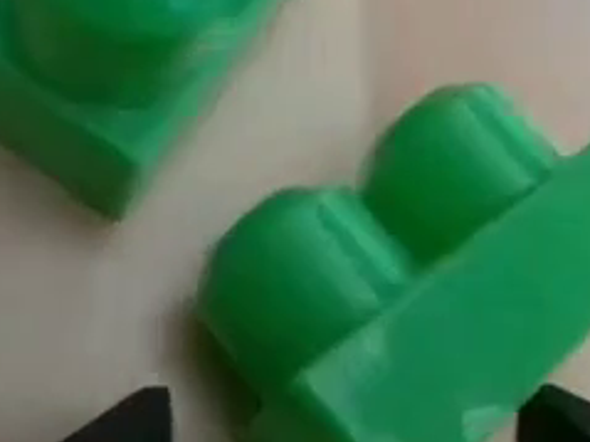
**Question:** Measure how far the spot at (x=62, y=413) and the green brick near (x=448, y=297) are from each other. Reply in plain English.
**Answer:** It comes to 5.3 cm.

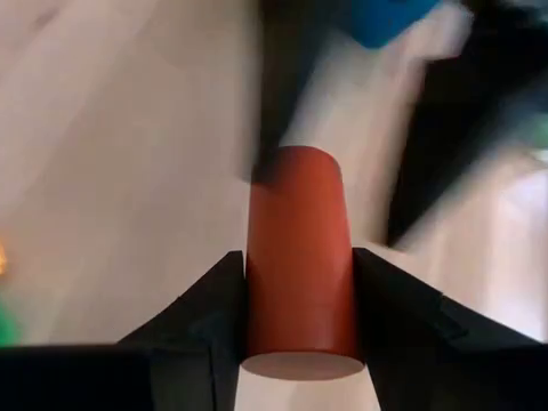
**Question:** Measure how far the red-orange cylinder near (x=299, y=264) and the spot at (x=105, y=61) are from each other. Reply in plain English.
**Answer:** It comes to 22.0 cm.

